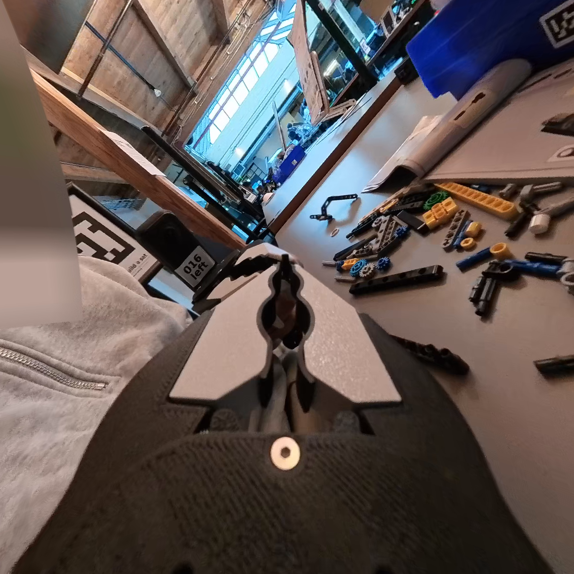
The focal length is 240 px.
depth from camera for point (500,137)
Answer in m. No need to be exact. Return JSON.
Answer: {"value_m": 0.20}
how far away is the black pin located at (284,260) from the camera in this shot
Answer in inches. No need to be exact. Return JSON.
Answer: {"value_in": 5}
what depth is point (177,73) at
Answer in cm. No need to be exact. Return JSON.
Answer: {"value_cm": 441}
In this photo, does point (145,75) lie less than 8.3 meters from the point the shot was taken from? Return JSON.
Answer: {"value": true}
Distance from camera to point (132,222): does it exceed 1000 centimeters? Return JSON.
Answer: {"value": false}
